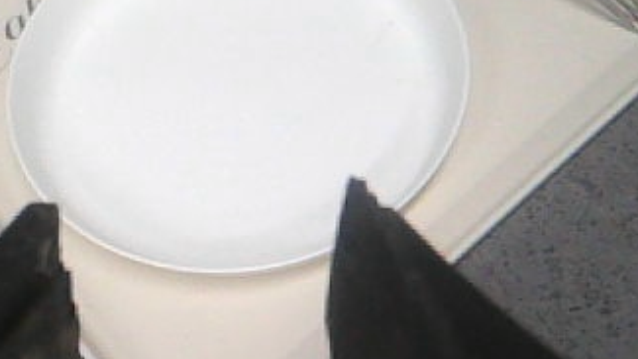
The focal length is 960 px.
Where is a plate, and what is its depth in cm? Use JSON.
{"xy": [244, 55], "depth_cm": 40.5}
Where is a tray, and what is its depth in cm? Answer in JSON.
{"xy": [211, 358], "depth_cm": 32.9}
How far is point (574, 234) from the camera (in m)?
0.339
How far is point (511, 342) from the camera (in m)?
0.085
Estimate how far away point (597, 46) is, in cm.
38.7
